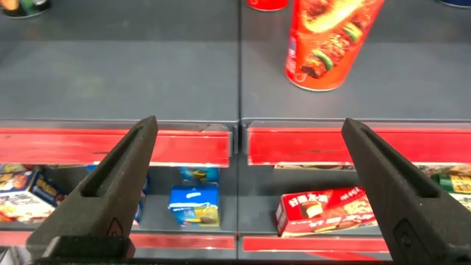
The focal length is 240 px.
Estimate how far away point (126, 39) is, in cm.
32.9
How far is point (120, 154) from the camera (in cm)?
9.1
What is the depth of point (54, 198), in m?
0.546
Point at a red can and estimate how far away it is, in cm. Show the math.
Pixel: (332, 40)
Endpoints: (289, 37), (361, 47)
Size in the image = √((361 - 289)² + (47 - 37)²) = 73 px
Actual size ≈ 6.6 cm
Distance = focal length × actual size / size in the image = 240 × 6.6 / 73 = 21.7 cm
